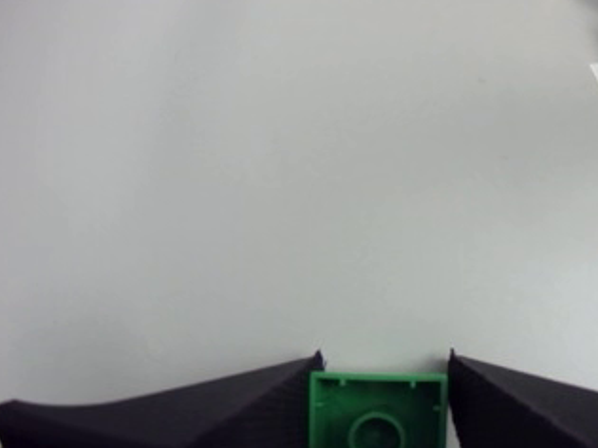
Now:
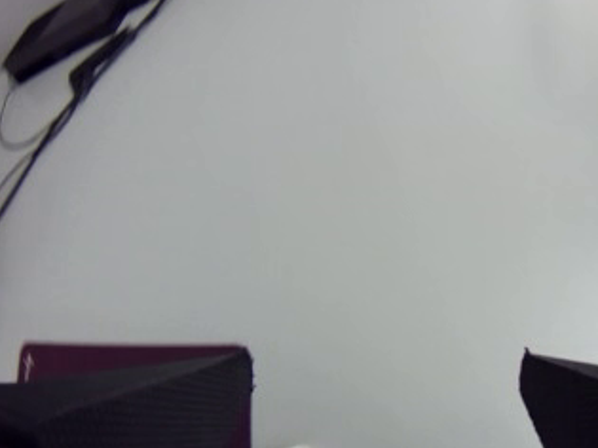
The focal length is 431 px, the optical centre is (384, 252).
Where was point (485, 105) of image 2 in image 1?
[71, 270]
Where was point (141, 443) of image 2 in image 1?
on the gripper
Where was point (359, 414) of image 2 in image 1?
out of view
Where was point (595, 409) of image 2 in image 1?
on the gripper
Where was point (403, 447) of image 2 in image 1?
out of view
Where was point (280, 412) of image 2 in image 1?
out of view
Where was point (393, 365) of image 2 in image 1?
out of view
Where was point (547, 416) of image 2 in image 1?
on the gripper
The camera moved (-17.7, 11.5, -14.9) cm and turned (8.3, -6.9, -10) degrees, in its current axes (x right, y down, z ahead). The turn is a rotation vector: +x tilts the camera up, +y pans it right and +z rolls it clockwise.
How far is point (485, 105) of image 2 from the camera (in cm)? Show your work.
Same point in image 1: (71, 270)
Lens distortion: too large to triangulate
Estimated depth ~ 29.5 cm
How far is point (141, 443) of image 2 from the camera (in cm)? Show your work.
Same point in image 1: it moves with the camera, so can't triangulate
Estimated depth ~ 5.8 cm
